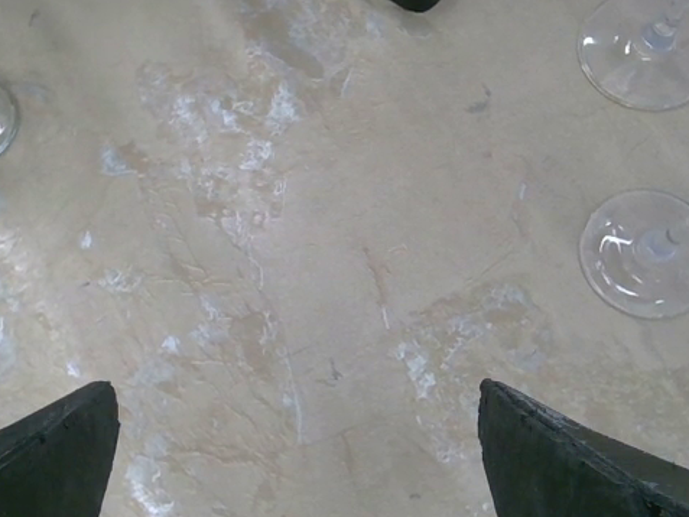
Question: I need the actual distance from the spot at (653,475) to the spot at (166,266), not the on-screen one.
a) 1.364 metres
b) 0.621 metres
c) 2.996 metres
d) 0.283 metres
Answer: d) 0.283 metres

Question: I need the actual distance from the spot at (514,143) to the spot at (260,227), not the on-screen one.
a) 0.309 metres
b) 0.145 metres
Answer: b) 0.145 metres

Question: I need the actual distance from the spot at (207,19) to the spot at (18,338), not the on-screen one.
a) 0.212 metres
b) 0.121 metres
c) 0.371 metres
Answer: a) 0.212 metres

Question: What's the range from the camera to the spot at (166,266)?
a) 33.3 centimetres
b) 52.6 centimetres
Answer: a) 33.3 centimetres

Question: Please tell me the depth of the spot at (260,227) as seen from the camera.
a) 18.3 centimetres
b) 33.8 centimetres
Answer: b) 33.8 centimetres

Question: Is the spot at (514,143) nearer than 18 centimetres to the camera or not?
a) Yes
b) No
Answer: b) No

